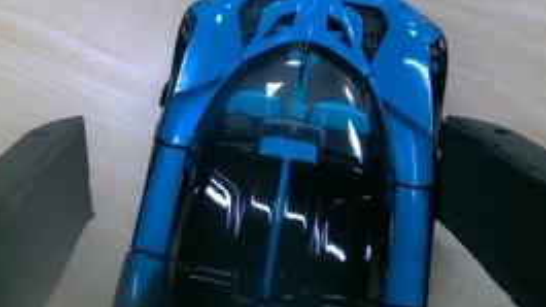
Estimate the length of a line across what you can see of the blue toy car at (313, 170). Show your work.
Actual size ≈ 5.2 cm
Endpoints: (152, 157), (433, 180)
Apparent size = √((433 − 152)² + (180 − 157)²) = 282 px
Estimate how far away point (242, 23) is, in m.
0.094
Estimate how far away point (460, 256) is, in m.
0.111
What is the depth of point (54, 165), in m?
0.078
